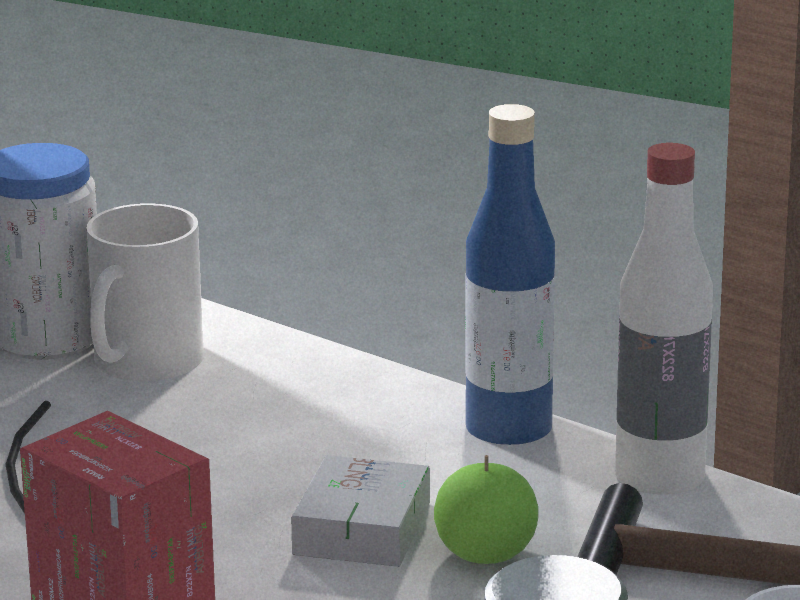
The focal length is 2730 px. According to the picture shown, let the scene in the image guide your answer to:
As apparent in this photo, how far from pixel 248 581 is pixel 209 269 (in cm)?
276.6

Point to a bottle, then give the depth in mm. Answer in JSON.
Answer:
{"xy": [510, 293], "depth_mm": 1818}

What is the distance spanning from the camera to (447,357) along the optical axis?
4141 millimetres

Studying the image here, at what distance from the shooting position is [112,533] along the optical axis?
1.480 m

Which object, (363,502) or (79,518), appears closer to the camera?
(79,518)

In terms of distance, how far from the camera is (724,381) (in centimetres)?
365.4

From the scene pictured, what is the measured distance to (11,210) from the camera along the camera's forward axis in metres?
1.941

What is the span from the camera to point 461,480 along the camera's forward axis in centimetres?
169.9

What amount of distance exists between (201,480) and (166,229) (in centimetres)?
51.1

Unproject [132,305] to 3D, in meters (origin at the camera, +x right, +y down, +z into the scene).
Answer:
(-0.190, 0.004, 1.935)

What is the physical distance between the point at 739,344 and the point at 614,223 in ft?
3.321

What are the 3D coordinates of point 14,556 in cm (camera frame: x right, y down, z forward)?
(-24.5, 16.3, 173.2)

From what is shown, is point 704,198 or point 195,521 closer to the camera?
point 195,521

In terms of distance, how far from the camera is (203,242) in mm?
4551

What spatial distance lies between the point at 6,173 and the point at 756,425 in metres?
1.879

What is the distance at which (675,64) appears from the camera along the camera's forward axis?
16.792 feet

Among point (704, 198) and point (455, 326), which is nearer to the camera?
point (455, 326)

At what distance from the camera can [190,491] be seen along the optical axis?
1502 mm
